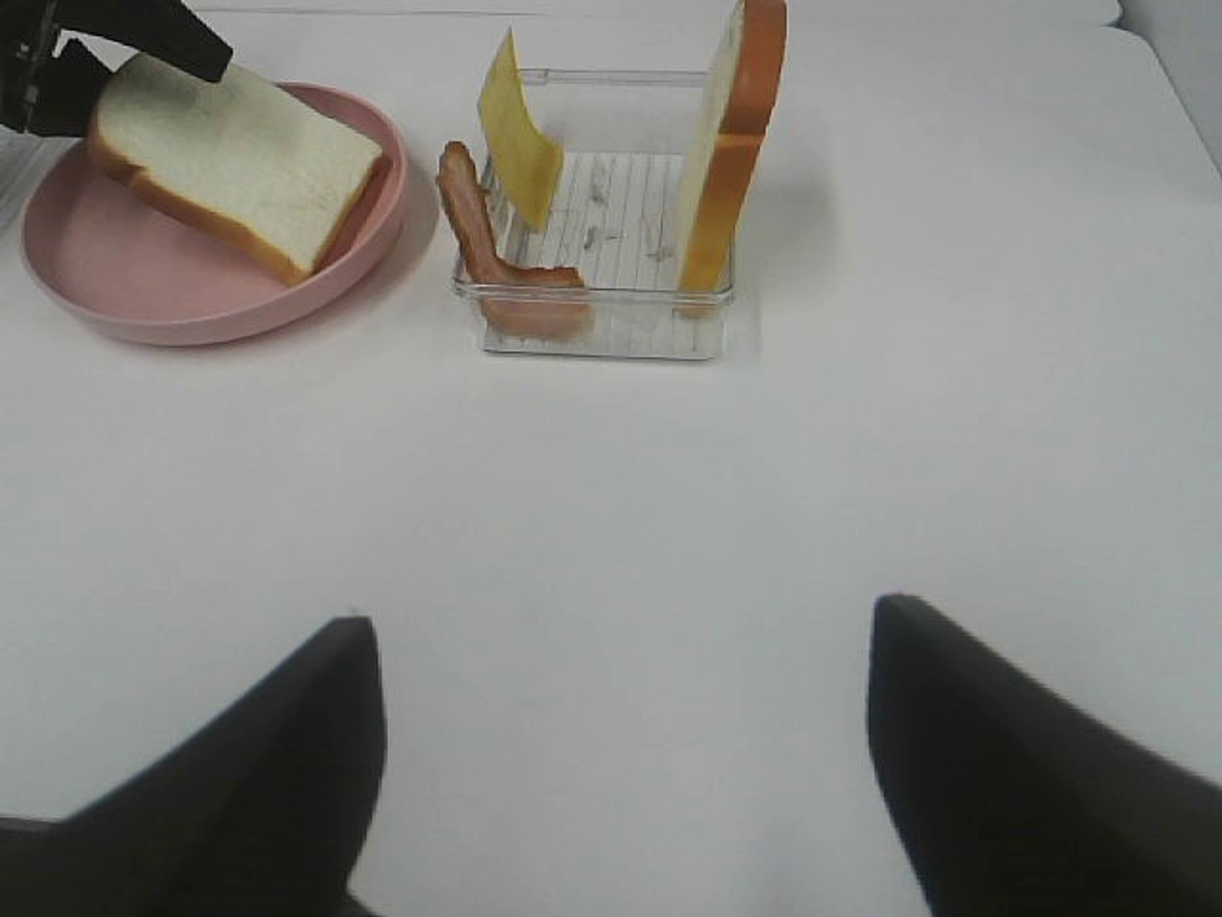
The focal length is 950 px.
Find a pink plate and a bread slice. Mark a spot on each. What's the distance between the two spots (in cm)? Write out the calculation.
Pink plate: pixel (134, 272), depth: about 51.7 cm
Bread slice: pixel (231, 157), depth: about 49.5 cm
Gap across the image: about 8.2 cm
Depth gap = 51.7 - 49.5 = 2.2 cm
Straight-line distance = sqrt(gap across the image^2 + depth gap^2) = sqrt(8.2^2 + 2.2^2) = 8.5 cm
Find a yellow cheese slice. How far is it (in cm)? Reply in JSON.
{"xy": [527, 161], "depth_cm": 54.2}
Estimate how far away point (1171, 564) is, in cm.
39.4
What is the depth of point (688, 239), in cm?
45.2
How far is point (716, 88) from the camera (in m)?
0.441
